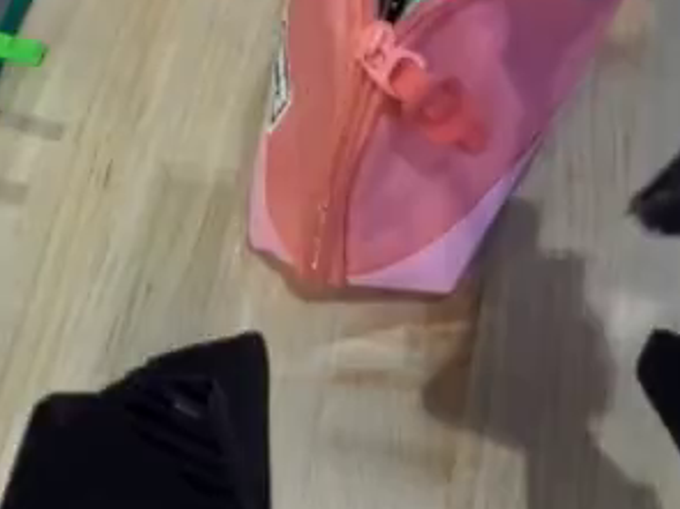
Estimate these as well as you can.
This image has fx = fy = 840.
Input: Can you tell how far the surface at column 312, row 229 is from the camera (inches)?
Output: 10.4
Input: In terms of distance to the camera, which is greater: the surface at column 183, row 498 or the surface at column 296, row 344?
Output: surface at column 296, row 344
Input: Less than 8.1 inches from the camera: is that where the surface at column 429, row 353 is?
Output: nope
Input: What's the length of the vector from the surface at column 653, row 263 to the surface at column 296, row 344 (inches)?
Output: 5.3
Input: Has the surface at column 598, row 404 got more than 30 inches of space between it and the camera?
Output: nope
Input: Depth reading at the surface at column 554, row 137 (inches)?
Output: 13.3
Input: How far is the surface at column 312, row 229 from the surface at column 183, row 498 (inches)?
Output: 5.6
